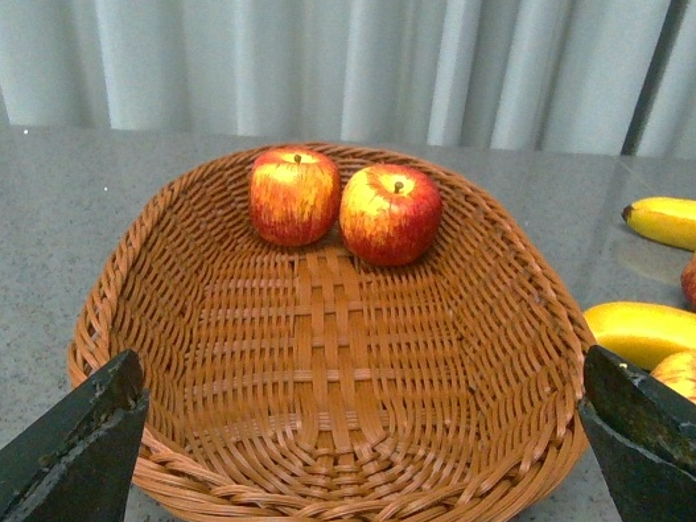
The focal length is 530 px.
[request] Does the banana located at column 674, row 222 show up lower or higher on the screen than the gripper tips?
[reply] In the image, the banana located at column 674, row 222 appears higher than the gripper tips.
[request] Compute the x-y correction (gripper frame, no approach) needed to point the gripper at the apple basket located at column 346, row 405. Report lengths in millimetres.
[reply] It's 12 millimetres to the right and 134 millimetres down in the gripper's frame.
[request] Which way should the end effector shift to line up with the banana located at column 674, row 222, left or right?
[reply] Looks like right.
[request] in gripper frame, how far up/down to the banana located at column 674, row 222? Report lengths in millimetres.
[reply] For the arm to point straight at the banana located at column 674, row 222, its up/down shift in the gripper frame is 133 millimetres down.
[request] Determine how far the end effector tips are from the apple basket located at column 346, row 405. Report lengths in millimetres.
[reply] 175 millimetres.
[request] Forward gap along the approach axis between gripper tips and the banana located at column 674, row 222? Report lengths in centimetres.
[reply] About 30.8 centimetres.
